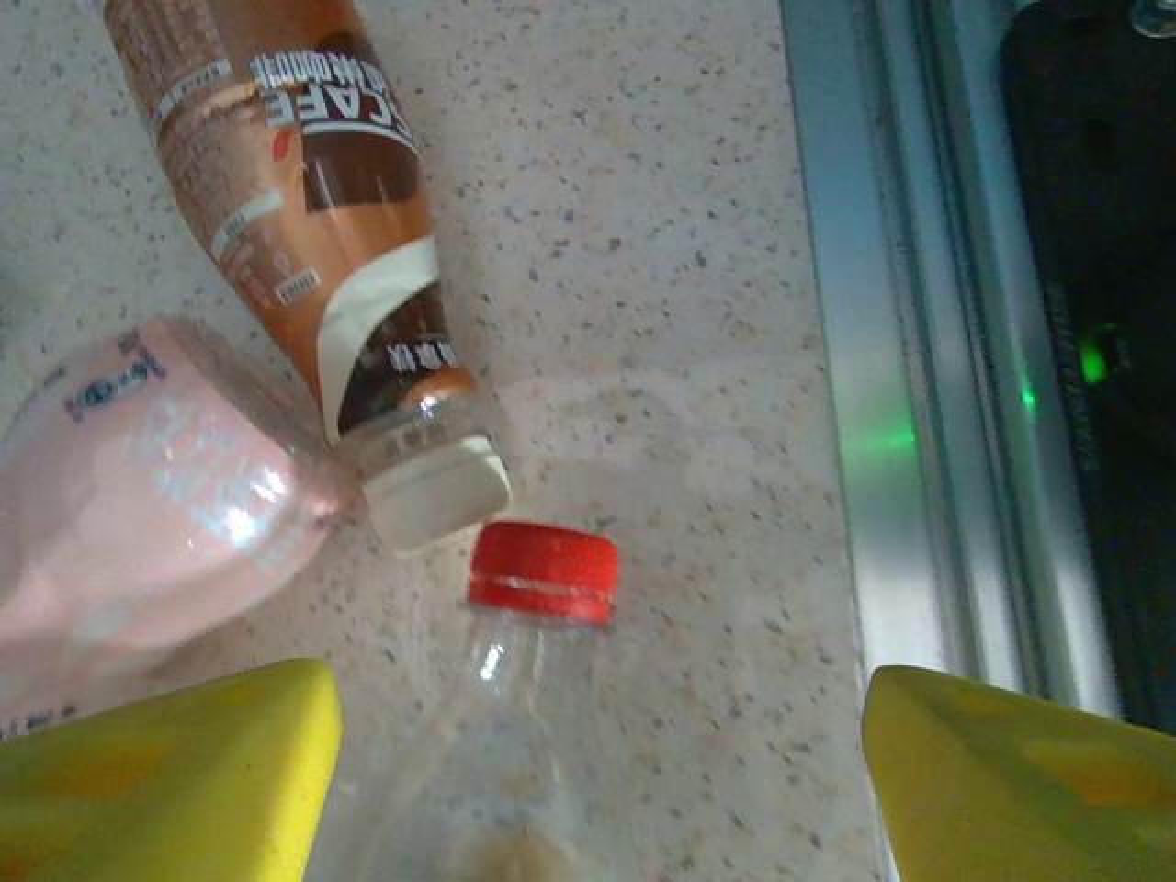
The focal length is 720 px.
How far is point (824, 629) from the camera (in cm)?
16.7
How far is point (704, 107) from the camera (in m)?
0.20
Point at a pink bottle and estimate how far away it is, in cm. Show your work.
Pixel: (169, 495)
Edges: (33, 393), (194, 637)
Span in pixels = √((194 - 33)² + (637 - 393)²) = 292 px
Physical span ≈ 5.8 cm
Depth = focal length · physical span / span in pixels = 720 · 5.8 / 292 = 14.3 cm
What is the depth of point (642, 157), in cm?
20.0
